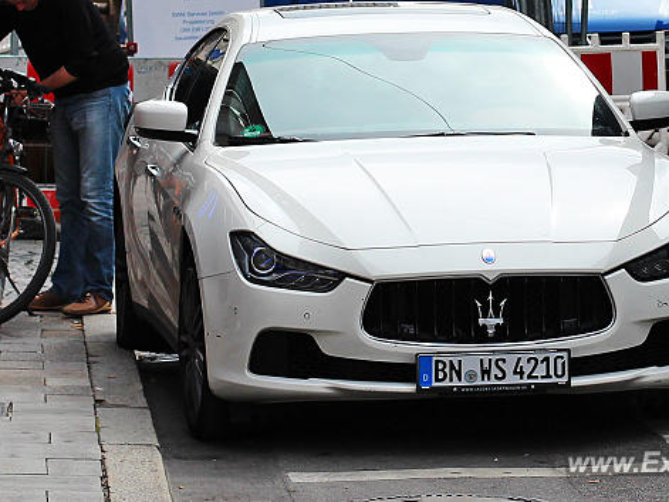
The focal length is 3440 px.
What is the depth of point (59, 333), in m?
16.047
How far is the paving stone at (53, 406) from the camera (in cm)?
1257.2
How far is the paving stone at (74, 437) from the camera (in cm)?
1164.6
